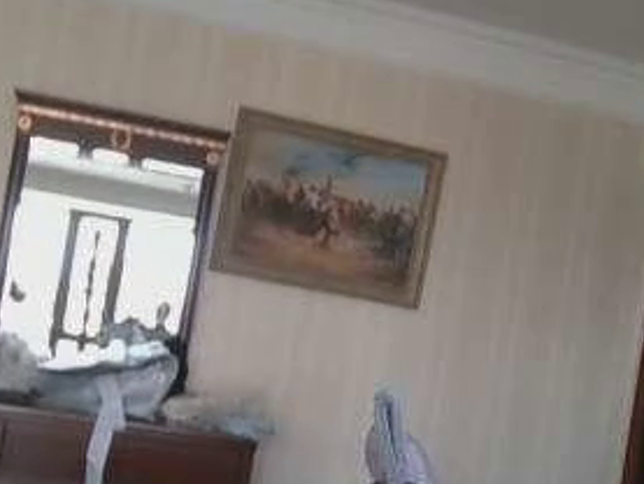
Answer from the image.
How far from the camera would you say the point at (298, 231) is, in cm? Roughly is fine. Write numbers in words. Three hundred forty-five centimetres
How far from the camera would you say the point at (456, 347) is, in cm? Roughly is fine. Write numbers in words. Three hundred fifty-seven centimetres
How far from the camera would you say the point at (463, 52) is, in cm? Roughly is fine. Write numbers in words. Three hundred sixty-four centimetres
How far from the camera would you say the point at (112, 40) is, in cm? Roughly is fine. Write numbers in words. Three hundred thirty-seven centimetres
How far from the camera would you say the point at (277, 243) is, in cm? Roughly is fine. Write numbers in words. Three hundred forty-four centimetres
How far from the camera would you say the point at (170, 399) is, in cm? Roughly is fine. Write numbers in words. Two hundred ninety-nine centimetres
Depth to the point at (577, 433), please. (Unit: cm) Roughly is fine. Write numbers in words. Three hundred sixty-five centimetres
